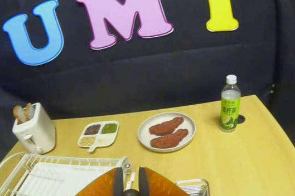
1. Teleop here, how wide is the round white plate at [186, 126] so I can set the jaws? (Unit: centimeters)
about 20.2 cm
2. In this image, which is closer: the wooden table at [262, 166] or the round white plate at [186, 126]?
the wooden table
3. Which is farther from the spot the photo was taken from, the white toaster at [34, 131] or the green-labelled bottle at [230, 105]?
the white toaster
